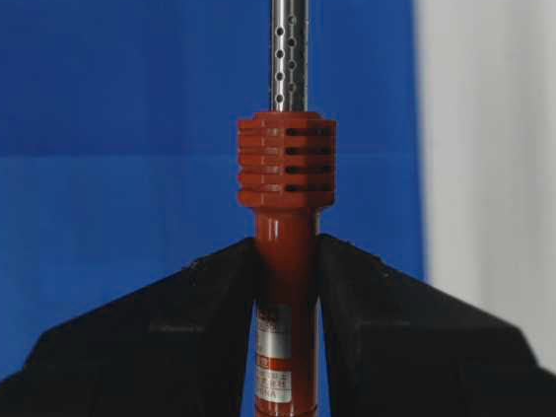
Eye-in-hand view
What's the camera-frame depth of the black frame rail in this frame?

I can't tell, because I don't see any black frame rail.

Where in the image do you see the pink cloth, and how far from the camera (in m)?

There isn't a pink cloth in this view.

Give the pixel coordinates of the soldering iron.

(285, 162)

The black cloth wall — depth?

I can't find the black cloth wall in this picture.

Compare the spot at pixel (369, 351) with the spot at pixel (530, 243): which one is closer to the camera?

The spot at pixel (369, 351), it seems.

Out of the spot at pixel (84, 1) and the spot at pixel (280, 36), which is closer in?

Closer: the spot at pixel (280, 36)

